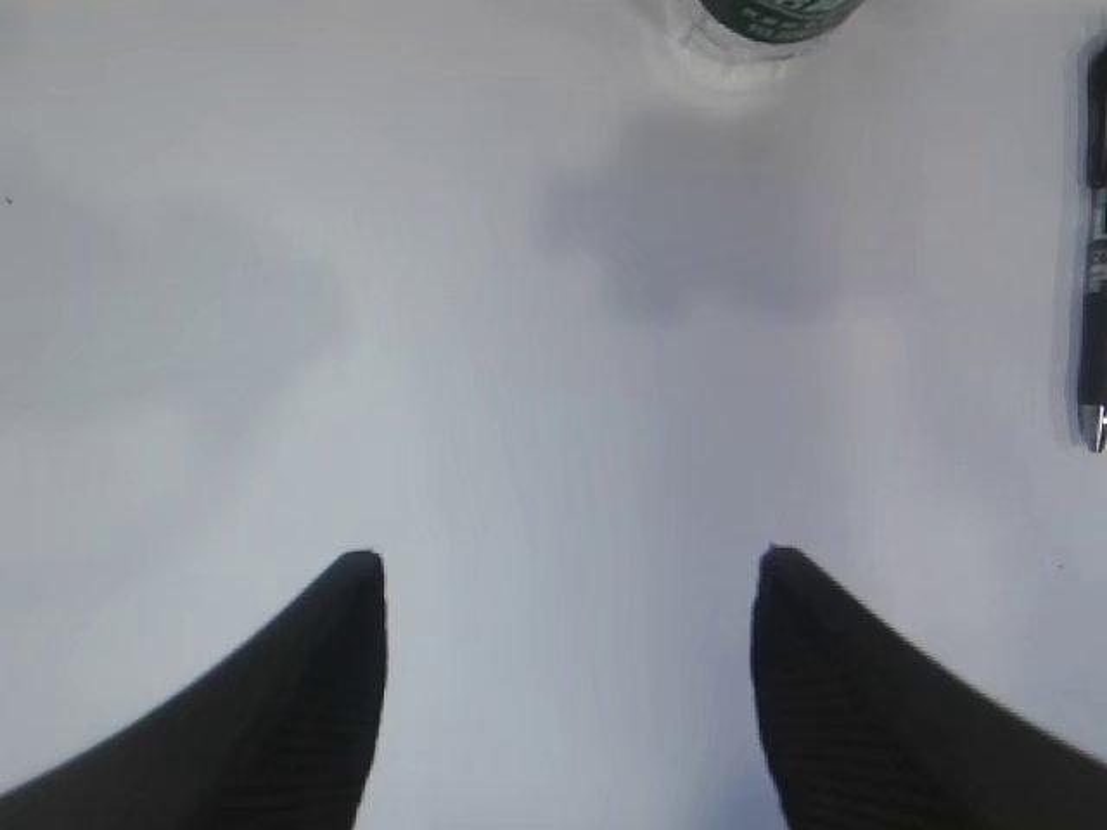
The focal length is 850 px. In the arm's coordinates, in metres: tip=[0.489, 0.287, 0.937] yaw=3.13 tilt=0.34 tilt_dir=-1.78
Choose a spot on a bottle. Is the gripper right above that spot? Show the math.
Bottle: at (735, 44)
Where the gripper would land: (528, 471)
Offset right in the picture ≈ 0.058 m
Offset up in the picture ≈ 0.127 m
Picture right, in the arm's axes = (cos(yaw), sin(yaw)) = (cos(3.13), sin(3.13)) = (-1.000, 0.012)
Picture up, in the arm's axes = (-sin(yaw), cos(yaw)) = (-0.012, -1.000)
Move = offset right × picture right + offset up × picture up = 0.058 × (-1.000, 0.012) + 0.127 × (-0.012, -1.000) = (-0.060, -0.126) m
New position = tip + move = (0.489, 0.287) + (-0.060, -0.126) = (0.429, 0.161) m
Length of the move = √((-0.060)² + (-0.126)²) = 0.140 m
Lined up (within 0.02 m)? 0.140 ≥ 0.02, so no
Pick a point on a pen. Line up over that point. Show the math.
Pen: at (1094, 344)
Where the gripper would land: (528, 471)
Offset right in the picture ≈ 0.182 m
Offset up in the picture ≈ 0.042 m
Picture right, in the arm's axes = (cos(yaw), sin(yaw)) = (cos(3.13), sin(3.13)) = (-1.000, 0.012)
Picture up, in the arm's axes = (-sin(yaw), cos(yaw)) = (-0.012, -1.000)
Move = offset right × picture right + offset up × picture up = 0.182 × (-1.000, 0.012) + 0.042 × (-0.012, -1.000) = (-0.183, -0.040) m
New position = tip + move = (0.489, 0.287) + (-0.183, -0.040) = (0.306, 0.247) m
Length of the move = √((-0.183)² + (-0.040)²) = 0.187 m
Already lined up (within 0.02 m)? 0.187 ≥ 0.02, so no
